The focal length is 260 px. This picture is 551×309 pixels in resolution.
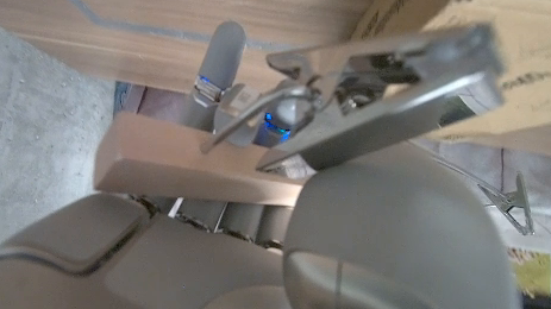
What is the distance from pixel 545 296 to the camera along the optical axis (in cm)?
50.0

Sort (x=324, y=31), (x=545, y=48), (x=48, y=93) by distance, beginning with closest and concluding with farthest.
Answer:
1. (x=545, y=48)
2. (x=324, y=31)
3. (x=48, y=93)

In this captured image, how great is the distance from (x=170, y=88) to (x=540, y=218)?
0.750 m

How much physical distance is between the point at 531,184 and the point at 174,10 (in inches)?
26.28

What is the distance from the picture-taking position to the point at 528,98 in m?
0.190

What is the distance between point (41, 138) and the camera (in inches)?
19.43

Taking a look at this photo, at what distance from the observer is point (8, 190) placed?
43.9 cm

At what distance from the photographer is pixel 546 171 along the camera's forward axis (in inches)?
21.73

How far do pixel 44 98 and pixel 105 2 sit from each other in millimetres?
348

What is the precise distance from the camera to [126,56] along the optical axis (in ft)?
1.393

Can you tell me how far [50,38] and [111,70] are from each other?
0.113m

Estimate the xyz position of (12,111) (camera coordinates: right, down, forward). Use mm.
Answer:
(-474, -73, 433)

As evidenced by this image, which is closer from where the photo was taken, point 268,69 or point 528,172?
point 268,69

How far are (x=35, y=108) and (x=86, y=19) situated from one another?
0.918 ft

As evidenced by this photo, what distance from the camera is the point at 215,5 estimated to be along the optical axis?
26.1cm

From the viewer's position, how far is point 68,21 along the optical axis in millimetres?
341

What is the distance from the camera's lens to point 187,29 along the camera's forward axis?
31.2cm

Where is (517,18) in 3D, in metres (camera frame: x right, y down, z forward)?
(0.100, -0.052, 0.126)

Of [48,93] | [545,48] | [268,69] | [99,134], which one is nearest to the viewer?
[545,48]

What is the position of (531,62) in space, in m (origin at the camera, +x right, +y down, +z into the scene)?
(0.129, -0.043, 0.154)

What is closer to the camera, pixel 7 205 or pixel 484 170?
pixel 7 205

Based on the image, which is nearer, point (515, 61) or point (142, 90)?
point (515, 61)

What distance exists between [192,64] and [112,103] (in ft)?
1.159
